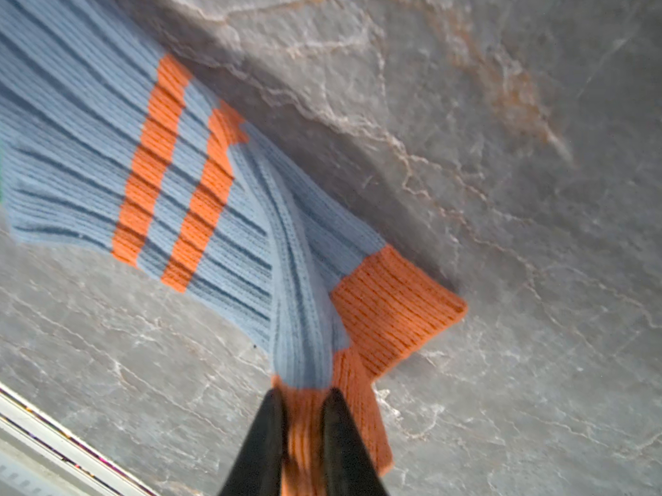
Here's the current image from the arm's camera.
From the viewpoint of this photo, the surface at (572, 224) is 10.9 cm away.
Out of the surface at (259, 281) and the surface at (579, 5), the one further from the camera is the surface at (259, 281).
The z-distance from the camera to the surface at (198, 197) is 10.3 cm.
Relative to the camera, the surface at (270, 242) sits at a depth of 9.9 cm.
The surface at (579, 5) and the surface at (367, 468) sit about 11.0 cm from each other.
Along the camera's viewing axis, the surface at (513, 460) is 16.9 cm out.
